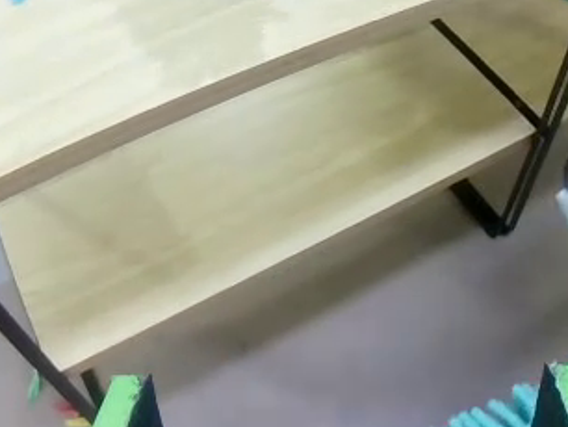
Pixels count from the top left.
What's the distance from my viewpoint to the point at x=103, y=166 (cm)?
That's 51.3cm.
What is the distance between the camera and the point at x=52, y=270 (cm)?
Roughly 46.3cm.
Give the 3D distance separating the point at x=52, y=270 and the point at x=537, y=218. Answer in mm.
Roughly 465mm in a straight line.
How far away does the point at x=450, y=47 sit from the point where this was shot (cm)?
Its depth is about 56.6cm.
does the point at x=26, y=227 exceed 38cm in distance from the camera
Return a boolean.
True
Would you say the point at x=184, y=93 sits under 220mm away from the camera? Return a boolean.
False
